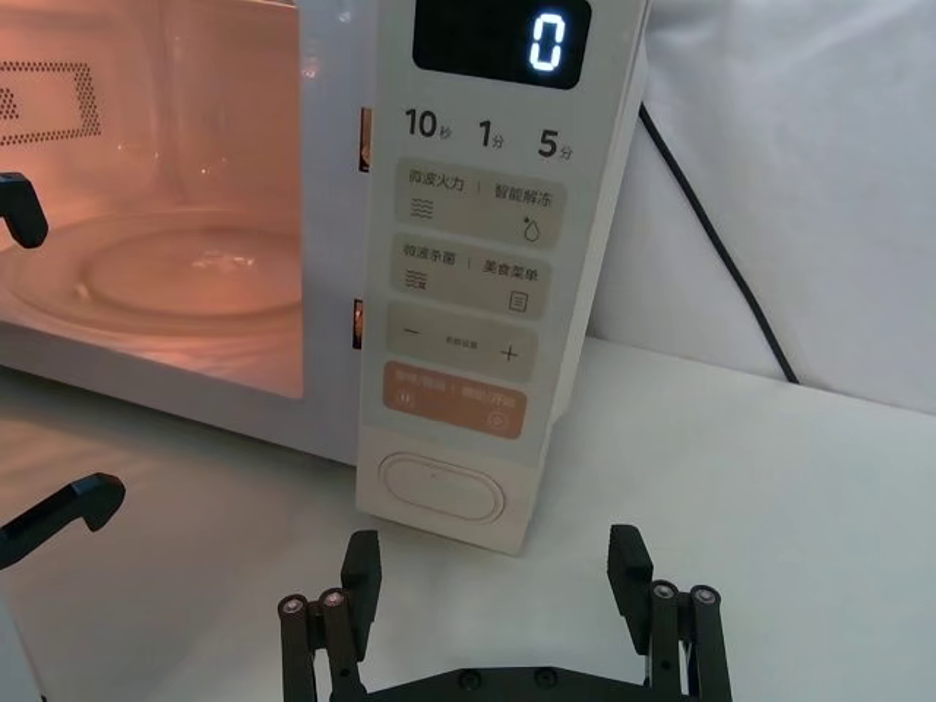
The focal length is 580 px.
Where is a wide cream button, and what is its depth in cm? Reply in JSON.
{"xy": [440, 489], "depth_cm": 25.5}
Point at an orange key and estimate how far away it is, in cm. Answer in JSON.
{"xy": [455, 401], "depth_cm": 23.3}
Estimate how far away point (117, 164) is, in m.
0.507
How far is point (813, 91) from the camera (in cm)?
39.5
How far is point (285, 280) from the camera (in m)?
0.414
